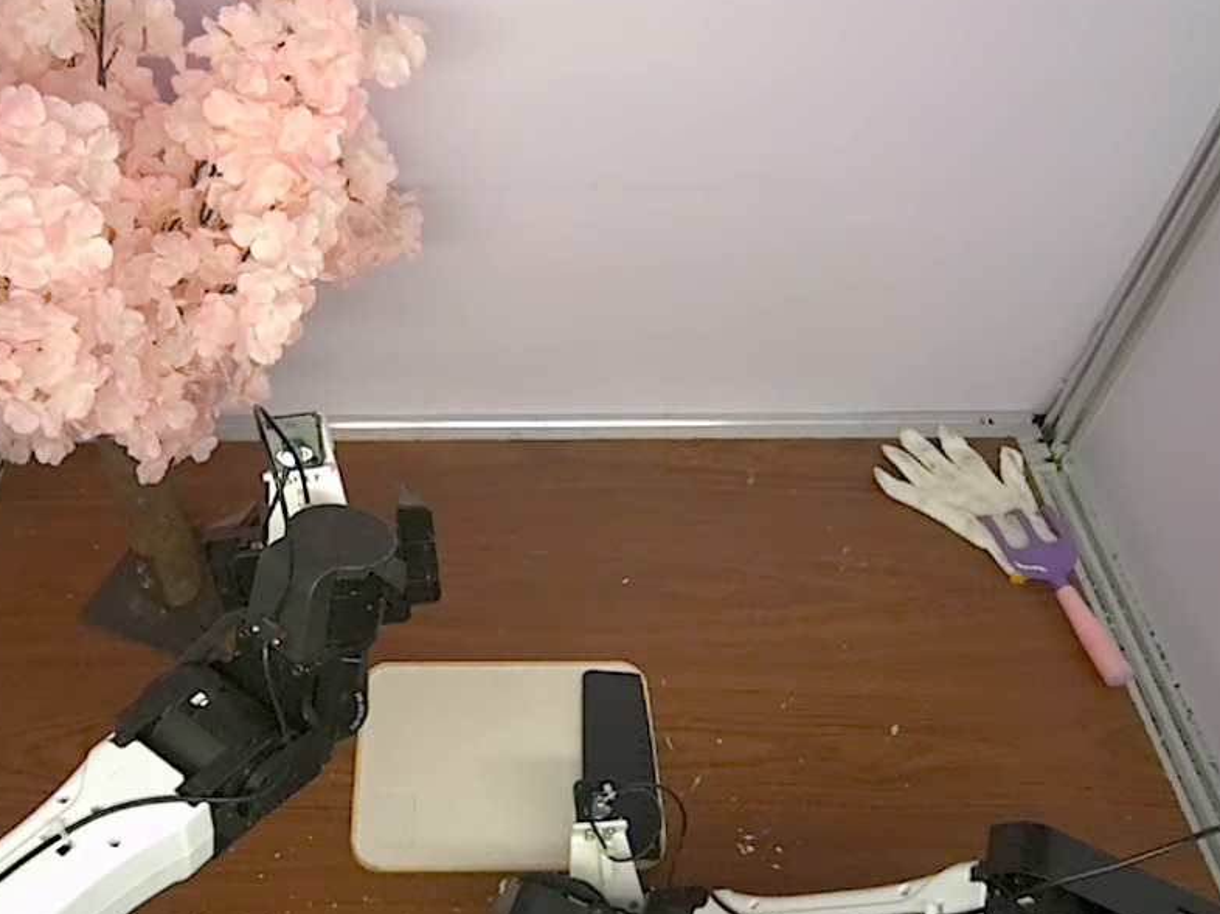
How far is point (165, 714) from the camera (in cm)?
54.5
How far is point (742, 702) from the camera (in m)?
1.013
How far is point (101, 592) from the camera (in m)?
1.113
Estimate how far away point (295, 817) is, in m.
0.573
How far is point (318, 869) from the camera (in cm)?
92.6
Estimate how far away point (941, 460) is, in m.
1.203
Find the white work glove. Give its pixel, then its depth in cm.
(944, 484), 117.9 cm
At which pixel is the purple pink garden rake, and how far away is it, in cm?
(1050, 556), 111.1 cm
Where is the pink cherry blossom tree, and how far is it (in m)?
(34, 157), 0.558 m
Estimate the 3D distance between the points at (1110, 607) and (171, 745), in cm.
97.1
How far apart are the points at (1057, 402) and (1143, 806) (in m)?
0.480
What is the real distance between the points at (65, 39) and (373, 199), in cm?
25.2
